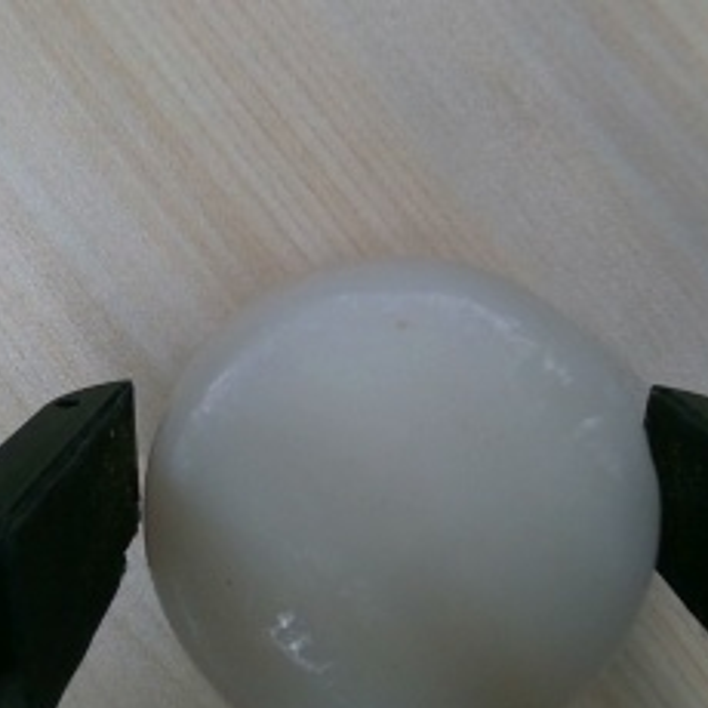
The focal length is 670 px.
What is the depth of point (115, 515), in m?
0.08
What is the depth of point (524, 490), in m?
0.08
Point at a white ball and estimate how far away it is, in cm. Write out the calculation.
Pixel: (404, 518)
Opposite edges: (149, 498), (657, 498)
Size in the image = 657 - 149 = 508 px
True size ≈ 5.6 cm
Distance from the camera = focal length · true size / size in the image = 670 · 5.6 / 508 = 7.4 cm
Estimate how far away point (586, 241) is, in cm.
11.0
